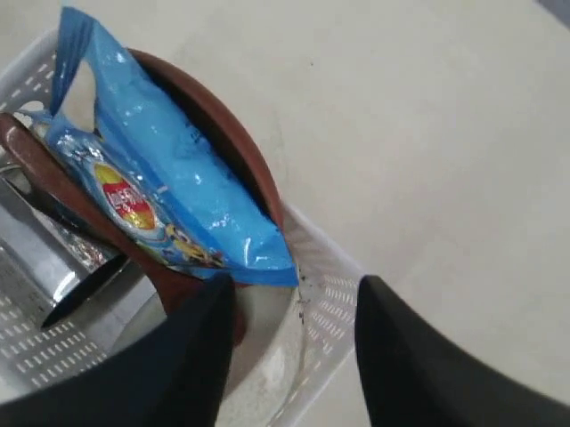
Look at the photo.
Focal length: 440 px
Q1. Compare the depth of pixel column 494, row 196 and the brown plate near column 223, row 132; which is closer to the camera?
A1. brown plate near column 223, row 132

Q2. Camera distance of pixel column 427, row 198? In mm, please. Leave out the unit.
A2. 315

Q3. Give me the range from the camera to pixel column 389, row 267. In mm, please. Leave out the unit.
A3. 308

Q4. camera-to-pixel column 440, row 223 minus camera-to-pixel column 69, row 224? In mm, please. Leave out the unit.
A4. 76

